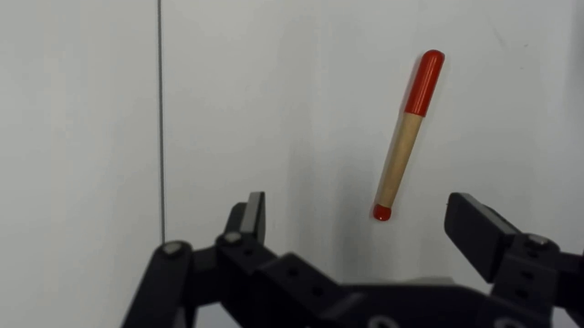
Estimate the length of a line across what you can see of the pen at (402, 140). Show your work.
Real size ≈ 13.2 cm
Endpoints: (377, 219), (433, 50)
Size in the image = √((433 − 377)² + (219 − 50)²) = 178 px
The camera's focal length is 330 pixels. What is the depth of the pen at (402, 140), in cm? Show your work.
Depth = focal length × real size / size in the image = 330 × 13.2 / 178 = 24.5 cm
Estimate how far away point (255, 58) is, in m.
0.27
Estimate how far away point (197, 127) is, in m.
0.27
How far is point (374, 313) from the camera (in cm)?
7.6
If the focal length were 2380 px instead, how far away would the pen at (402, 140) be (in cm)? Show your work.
Depth = focal length × real size / size in the image = 2380 × 13.2 / 178 = 176.5 cm
